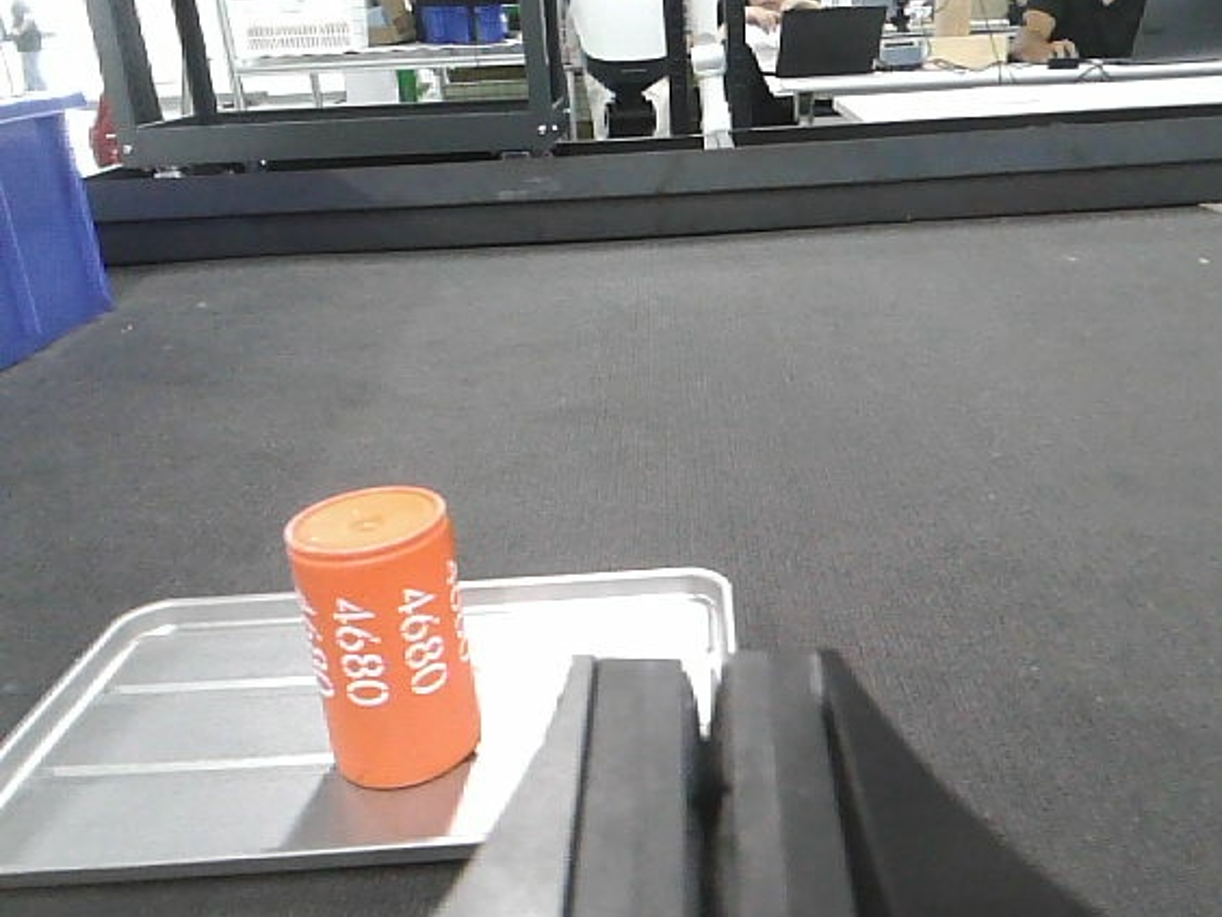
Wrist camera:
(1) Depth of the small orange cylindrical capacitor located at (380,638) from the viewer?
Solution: 12.0 in.
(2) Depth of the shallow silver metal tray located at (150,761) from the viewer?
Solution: 13.5 in.
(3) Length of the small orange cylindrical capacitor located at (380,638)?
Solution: About 3.5 in.
